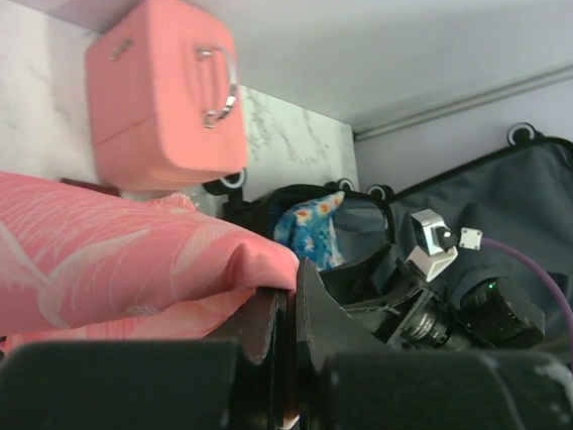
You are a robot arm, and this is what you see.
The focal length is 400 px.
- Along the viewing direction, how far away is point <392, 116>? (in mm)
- The camera is 977 mm from point <392, 116>.
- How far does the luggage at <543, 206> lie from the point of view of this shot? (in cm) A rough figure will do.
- 74 cm or so.
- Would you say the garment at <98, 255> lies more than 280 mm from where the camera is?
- no
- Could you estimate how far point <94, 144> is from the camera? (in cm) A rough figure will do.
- That's 48 cm.
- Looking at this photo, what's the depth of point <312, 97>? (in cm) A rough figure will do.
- 80 cm.
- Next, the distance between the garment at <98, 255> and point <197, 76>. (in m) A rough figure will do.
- roughly 0.36 m
